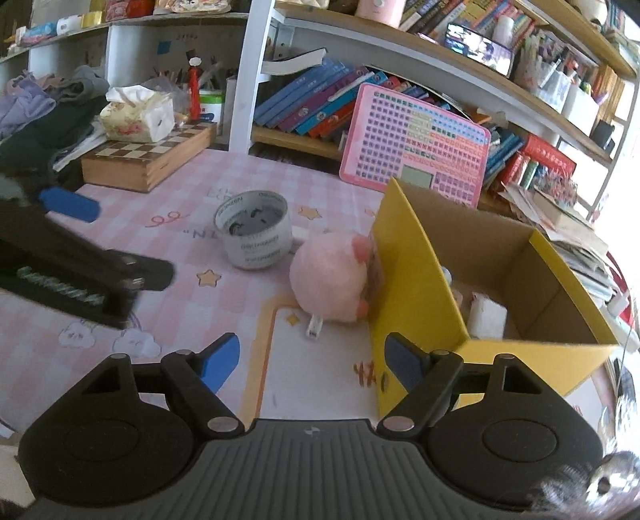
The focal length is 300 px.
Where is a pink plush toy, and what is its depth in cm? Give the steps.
Position in the image: (327, 273)
Endpoints: (327, 319), (332, 232)
Apparent span = sqrt((332 - 327)^2 + (319 - 232)^2) = 87 px
Physical span: about 7.9 cm
Depth = focal length * physical span / apparent span = 300 * 7.9 / 87 = 27.2 cm
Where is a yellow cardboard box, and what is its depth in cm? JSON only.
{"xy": [499, 257], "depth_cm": 35.9}
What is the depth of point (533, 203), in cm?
55.7
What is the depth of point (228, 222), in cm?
32.2
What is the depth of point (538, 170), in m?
0.643
